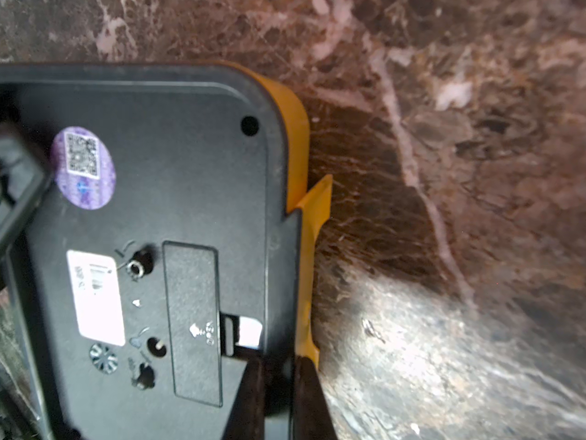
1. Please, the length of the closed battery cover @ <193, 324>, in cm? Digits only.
5.4
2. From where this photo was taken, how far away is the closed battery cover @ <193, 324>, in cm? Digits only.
10.1
